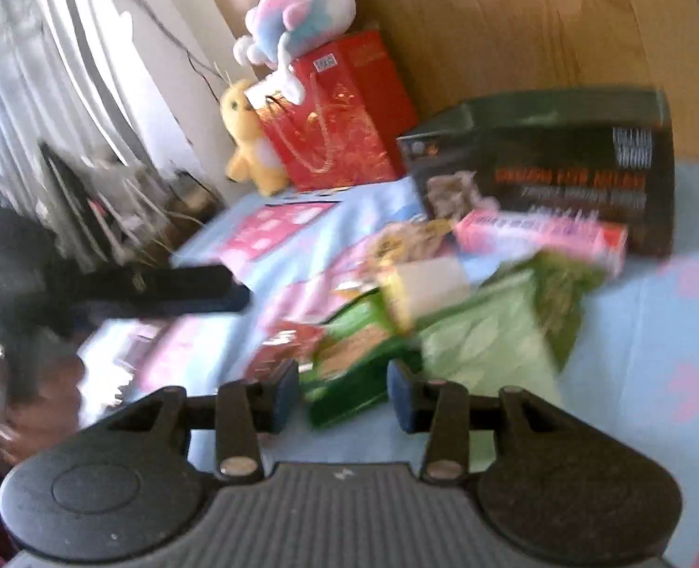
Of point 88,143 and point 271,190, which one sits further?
point 88,143

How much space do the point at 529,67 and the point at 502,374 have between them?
35.3 cm

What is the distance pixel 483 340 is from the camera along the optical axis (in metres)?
0.145

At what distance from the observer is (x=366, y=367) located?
0.162m

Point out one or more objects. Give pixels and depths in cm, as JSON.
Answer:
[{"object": "black box", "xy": [551, 181], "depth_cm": 16.9}]

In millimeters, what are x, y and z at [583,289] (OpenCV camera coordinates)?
(121, 3, 150)

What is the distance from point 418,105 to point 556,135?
0.329 metres

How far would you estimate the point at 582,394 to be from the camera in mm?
111

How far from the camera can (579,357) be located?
12.4cm

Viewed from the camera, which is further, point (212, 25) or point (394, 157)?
point (212, 25)

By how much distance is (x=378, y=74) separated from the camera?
1.283 feet

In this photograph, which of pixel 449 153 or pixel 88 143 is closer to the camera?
pixel 449 153

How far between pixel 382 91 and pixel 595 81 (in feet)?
0.867

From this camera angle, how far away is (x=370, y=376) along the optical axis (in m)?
0.160

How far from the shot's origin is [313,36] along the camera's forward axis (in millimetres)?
338

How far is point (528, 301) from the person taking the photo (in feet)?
0.485

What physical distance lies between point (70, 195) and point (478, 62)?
33.75 inches

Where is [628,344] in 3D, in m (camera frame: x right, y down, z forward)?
(0.122, 0.026, 0.114)
